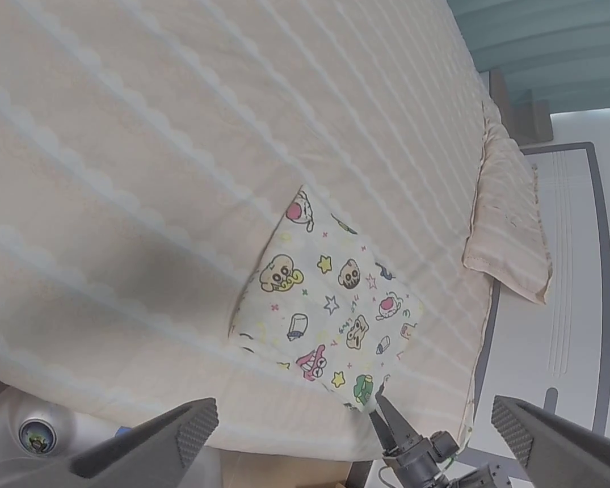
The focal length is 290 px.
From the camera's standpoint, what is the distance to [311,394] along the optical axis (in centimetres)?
36.6

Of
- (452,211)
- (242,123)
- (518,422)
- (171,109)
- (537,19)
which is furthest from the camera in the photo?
(537,19)

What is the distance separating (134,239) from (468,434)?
1036mm

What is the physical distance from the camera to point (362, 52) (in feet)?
1.534

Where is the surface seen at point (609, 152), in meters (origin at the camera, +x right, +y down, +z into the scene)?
(1.393, -0.465, 0.895)

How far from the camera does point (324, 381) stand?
349mm

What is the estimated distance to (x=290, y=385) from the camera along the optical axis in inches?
13.61

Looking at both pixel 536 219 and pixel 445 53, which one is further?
pixel 536 219

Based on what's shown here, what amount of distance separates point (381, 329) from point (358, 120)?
332mm

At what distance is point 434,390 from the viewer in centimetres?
62.9

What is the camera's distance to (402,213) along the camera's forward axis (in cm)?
52.9

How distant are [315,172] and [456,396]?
2.559 ft

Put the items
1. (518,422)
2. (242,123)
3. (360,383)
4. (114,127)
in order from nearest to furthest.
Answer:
(518,422) < (114,127) < (242,123) < (360,383)

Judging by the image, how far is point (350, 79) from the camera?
444mm

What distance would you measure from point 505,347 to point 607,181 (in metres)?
0.885

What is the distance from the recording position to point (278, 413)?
331mm

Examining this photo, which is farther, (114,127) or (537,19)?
(537,19)

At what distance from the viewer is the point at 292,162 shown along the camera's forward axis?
0.362 m

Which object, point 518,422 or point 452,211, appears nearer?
point 518,422

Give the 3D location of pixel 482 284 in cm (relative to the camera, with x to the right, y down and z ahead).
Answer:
(60.0, 13.4, 88.2)

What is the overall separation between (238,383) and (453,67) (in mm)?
1044

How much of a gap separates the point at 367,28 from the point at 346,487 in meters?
1.521

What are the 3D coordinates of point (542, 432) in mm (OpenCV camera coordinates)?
(61, 50, 52)
